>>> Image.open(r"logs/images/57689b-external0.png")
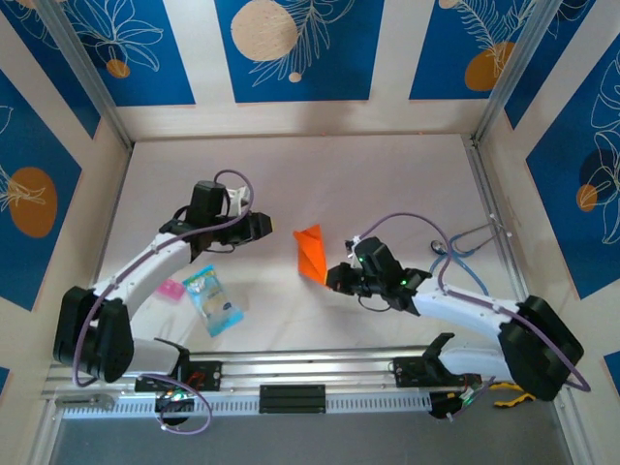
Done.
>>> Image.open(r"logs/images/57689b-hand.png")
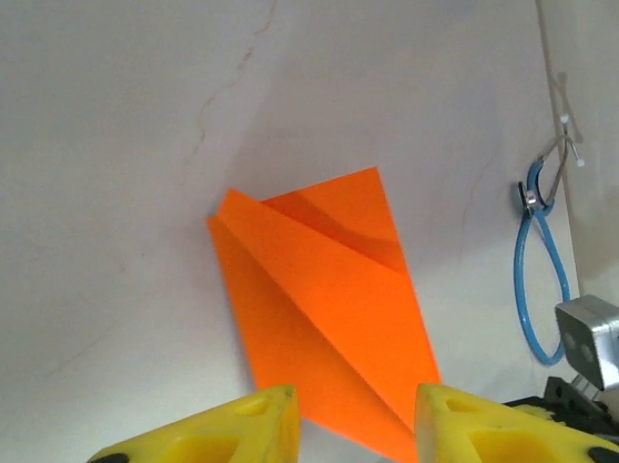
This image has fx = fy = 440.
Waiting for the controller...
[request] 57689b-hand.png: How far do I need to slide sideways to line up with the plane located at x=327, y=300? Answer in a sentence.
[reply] The TCP must translate sideways to align with the plane located at x=327, y=300, by 0.5 inches left.
